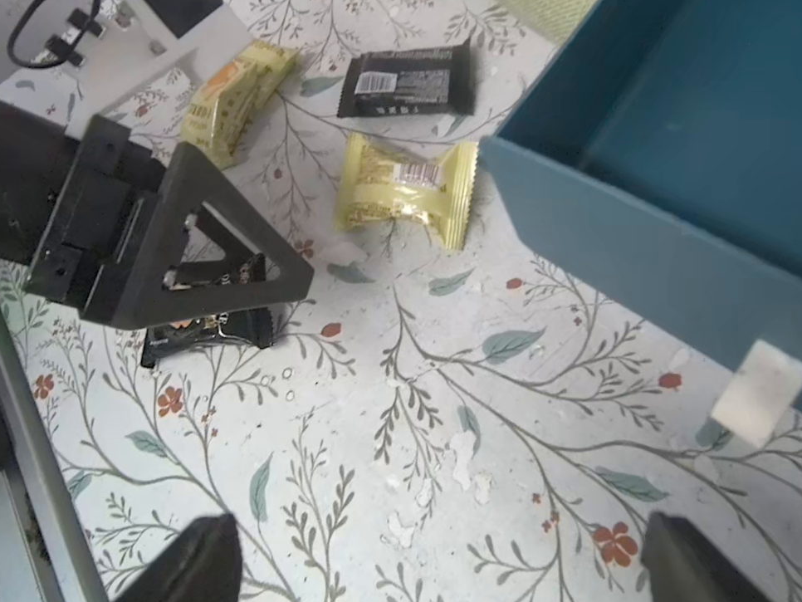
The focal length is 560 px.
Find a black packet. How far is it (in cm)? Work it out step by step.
Location: (421, 80)
Edge pixels: (345, 81), (471, 78)
Size in the image = √((471 − 345)² + (81 − 78)²) = 126 px
Physical size ≈ 8.2 cm
Distance from the camera = focal length × physical size / size in the image = 560 × 8.2 / 126 = 36.4 cm
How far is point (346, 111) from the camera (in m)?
0.357
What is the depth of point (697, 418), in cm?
23.5
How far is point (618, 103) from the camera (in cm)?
22.2
